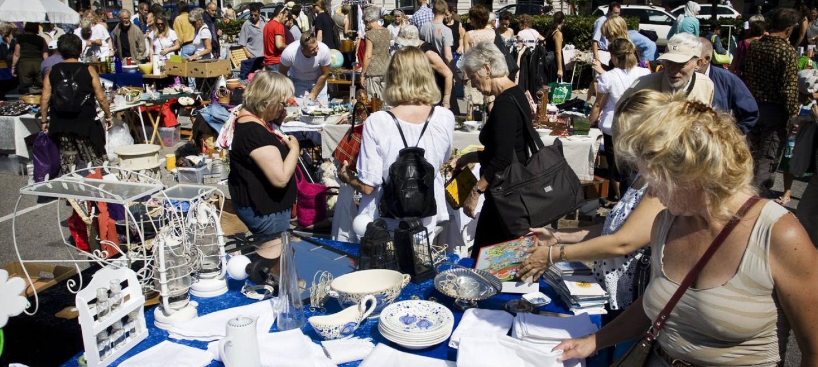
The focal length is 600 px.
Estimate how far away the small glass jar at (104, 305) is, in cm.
188.4
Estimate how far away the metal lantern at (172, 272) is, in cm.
216.4
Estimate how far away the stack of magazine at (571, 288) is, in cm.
226.2
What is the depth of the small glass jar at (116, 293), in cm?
193.8
